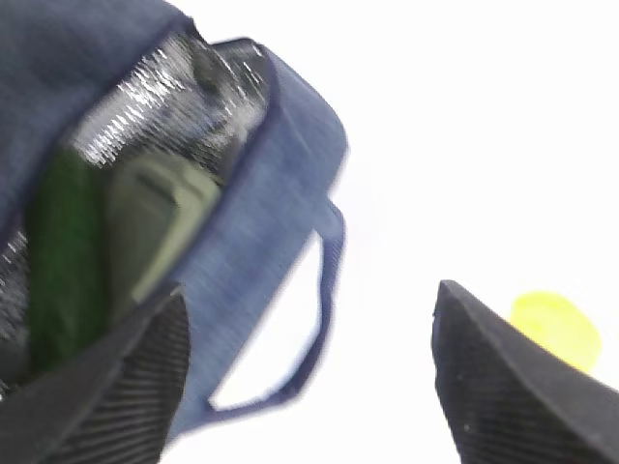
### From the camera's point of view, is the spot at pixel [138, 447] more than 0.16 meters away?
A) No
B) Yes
A)

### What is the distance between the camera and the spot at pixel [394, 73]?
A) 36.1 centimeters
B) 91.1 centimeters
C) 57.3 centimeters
A)

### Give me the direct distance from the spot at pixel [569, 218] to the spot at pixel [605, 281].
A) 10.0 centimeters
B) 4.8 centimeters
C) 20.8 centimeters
B)

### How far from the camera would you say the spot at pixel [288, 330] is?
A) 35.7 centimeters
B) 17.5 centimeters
A)

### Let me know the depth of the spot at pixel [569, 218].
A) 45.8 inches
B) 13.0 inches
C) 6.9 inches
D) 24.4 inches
B)

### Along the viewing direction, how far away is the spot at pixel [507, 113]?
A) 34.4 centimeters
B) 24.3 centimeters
A)

